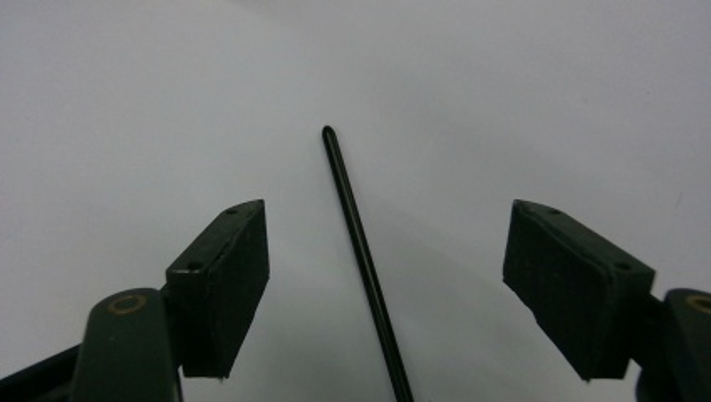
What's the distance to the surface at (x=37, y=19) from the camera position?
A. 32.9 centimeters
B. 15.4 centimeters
B
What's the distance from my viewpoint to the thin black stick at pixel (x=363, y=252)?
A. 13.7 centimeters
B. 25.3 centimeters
A
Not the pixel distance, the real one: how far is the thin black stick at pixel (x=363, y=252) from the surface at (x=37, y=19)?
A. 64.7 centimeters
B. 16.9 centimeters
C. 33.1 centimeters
B
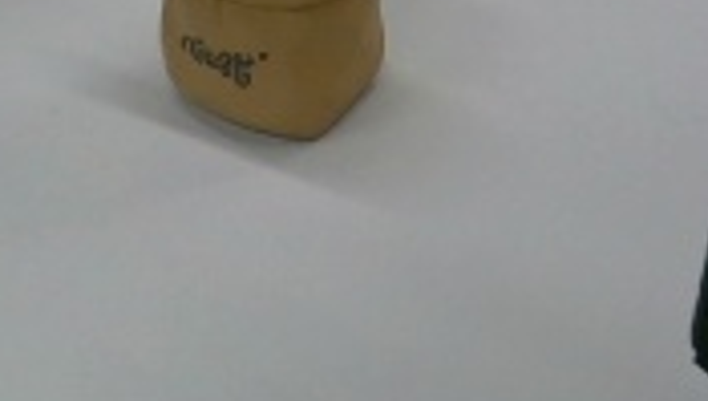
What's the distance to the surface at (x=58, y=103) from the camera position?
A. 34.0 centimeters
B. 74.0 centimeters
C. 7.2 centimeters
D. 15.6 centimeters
A
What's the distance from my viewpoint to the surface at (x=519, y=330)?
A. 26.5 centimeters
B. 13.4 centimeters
A
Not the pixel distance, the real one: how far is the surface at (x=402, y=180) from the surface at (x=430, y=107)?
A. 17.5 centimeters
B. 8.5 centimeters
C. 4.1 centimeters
C
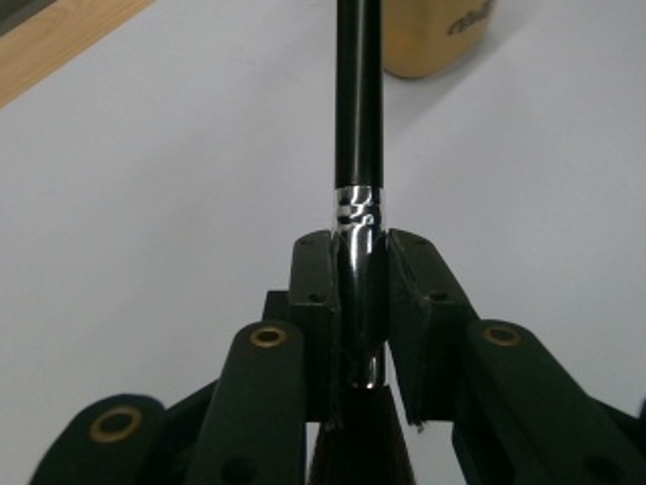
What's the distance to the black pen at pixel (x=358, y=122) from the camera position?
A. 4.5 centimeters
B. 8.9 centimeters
B
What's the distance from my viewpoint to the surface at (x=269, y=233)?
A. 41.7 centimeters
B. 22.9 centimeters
B
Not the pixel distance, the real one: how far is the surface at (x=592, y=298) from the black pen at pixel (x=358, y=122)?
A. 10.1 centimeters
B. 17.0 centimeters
B
